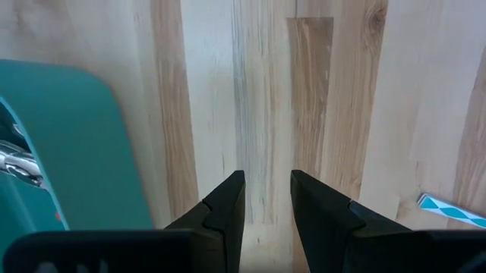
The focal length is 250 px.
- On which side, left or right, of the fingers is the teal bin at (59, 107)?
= left
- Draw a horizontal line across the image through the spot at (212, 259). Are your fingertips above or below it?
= above
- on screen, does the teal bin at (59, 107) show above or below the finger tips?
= above
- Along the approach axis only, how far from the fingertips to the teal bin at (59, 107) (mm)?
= 54
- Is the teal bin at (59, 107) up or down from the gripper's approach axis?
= up
